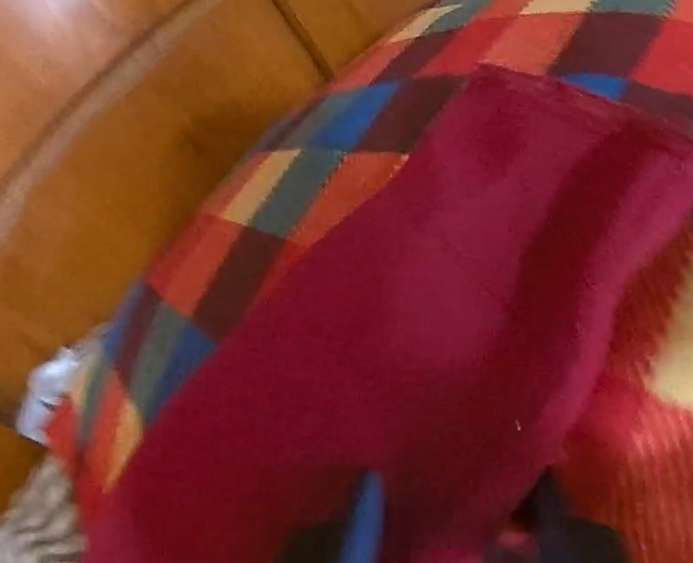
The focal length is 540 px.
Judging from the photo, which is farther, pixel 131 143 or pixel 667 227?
pixel 131 143

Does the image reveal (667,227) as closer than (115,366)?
Yes

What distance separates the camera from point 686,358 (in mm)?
96

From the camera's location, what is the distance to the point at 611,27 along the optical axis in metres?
0.175

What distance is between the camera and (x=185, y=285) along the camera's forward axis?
255 millimetres

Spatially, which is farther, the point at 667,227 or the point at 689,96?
the point at 689,96

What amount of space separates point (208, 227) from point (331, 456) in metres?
0.171

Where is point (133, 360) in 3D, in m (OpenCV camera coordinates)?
(-0.109, 0.036, 0.256)

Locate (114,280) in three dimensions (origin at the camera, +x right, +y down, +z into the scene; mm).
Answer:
(-193, -6, 418)

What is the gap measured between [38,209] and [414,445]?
361 millimetres

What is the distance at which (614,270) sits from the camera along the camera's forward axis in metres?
0.113

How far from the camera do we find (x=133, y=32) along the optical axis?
0.359 meters

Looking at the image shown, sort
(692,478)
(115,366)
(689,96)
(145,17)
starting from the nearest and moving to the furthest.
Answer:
1. (692,478)
2. (689,96)
3. (115,366)
4. (145,17)

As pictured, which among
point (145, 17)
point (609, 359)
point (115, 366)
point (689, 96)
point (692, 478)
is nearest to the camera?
point (692, 478)

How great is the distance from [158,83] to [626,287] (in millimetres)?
384

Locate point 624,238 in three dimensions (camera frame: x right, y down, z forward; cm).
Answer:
(6.5, -1.2, 11.4)

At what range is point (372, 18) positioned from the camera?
0.475m

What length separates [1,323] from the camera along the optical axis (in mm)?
364

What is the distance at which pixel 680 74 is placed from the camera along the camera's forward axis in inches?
5.59

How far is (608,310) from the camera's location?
111 mm

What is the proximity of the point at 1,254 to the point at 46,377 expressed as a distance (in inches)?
4.11

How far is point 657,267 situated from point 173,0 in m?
0.399

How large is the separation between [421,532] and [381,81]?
221mm
